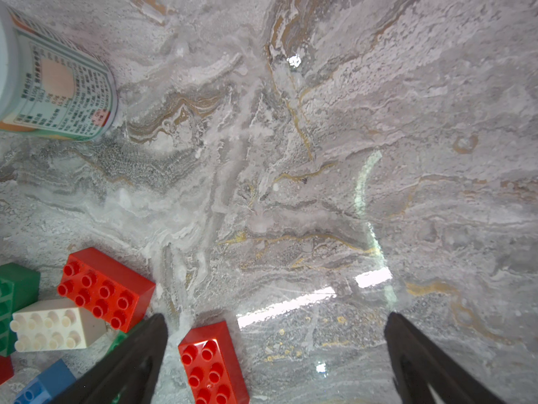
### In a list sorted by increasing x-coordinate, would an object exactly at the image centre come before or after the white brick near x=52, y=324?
after

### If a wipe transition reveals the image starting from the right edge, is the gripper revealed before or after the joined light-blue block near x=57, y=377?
before

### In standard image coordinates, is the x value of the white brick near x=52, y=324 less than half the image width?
yes

